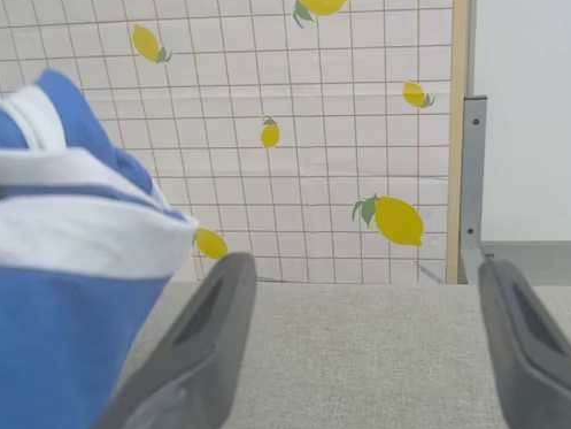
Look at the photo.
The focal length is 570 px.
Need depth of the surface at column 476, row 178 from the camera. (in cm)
It's roughly 102.3 cm from the lens.
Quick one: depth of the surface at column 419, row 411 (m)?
About 0.301 m.
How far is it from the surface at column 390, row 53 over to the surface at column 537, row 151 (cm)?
It's about 36.7 cm.
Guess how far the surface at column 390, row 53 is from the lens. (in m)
Roughly 0.827 m from the viewpoint.
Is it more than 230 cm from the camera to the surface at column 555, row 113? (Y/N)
N
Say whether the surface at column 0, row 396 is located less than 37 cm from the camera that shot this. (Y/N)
Y
